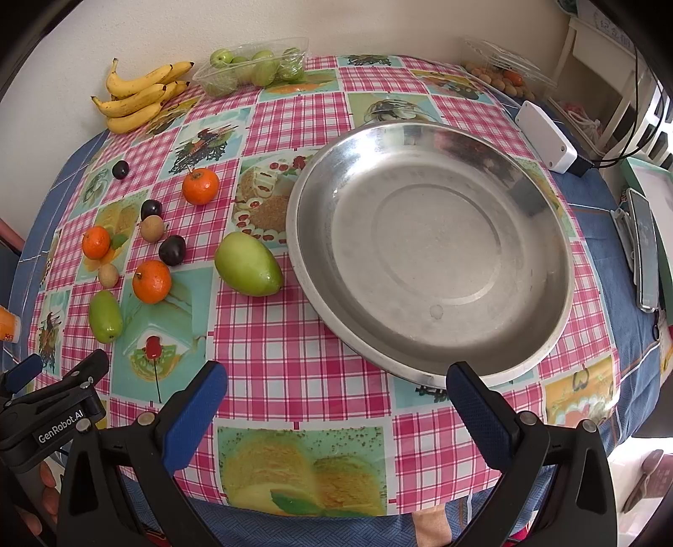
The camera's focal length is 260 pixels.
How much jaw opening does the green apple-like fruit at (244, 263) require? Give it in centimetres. ~3.6 cm.
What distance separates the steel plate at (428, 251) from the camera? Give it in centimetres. ~19.0 cm.
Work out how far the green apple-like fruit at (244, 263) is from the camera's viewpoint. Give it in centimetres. ~15.7 cm.
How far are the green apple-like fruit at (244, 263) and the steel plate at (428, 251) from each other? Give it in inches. ~5.3 in.
